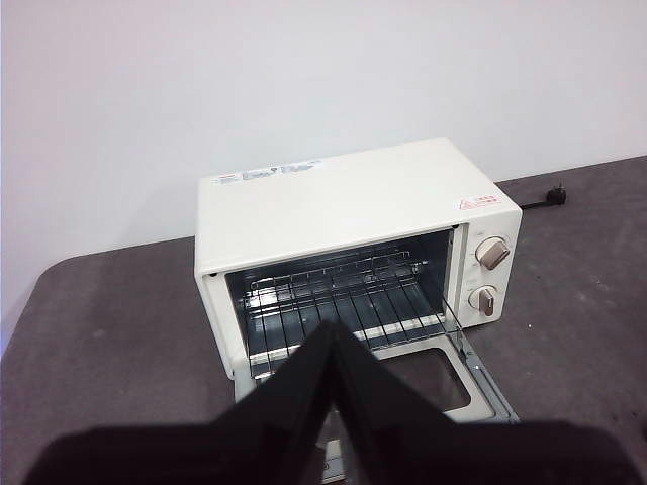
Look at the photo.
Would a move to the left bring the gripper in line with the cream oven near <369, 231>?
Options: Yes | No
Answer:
No
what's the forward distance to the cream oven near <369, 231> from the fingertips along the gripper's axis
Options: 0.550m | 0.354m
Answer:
0.354m
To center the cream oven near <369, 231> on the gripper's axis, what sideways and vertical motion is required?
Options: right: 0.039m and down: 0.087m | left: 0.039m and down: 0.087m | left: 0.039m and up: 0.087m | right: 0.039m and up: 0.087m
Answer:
right: 0.039m and down: 0.087m
